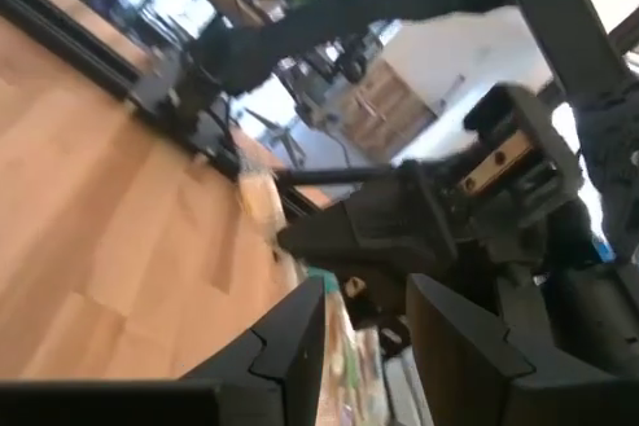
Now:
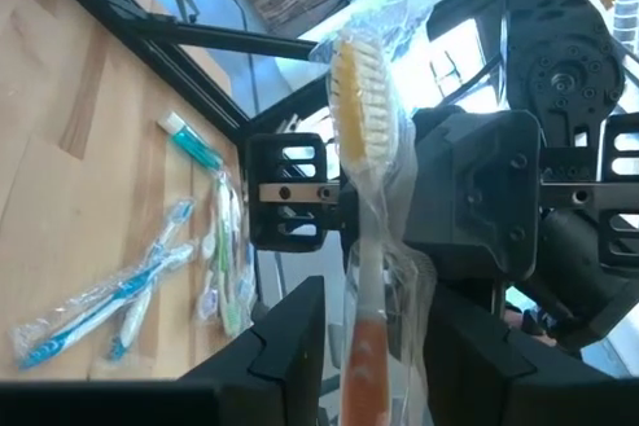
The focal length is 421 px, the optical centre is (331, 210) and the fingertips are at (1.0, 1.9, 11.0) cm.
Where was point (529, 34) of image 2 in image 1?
[597, 123]
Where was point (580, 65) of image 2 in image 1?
out of view
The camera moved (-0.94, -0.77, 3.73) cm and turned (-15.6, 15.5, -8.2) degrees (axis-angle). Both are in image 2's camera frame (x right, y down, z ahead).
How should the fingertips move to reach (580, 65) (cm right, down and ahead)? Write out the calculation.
In image 1: out of view, so can't triangulate
Depth ≈ 21.5 cm
Right of the camera = (x - centre x) × depth / focal length = (580 - 331) × 21.5 / 421 = 12.7 cm
Down from the camera = (y - centre y) × depth / focal length = (65 - 210) × 21.5 / 421 = -7.4 cm
Offset = (right, down, depth) - fingertips = (12.7, -7.4, 21.5) - (1.0, 1.9, 11.0) = (11.7, -9.3, 10.5) cm
If I closed now, would that point be between the fingertips? no
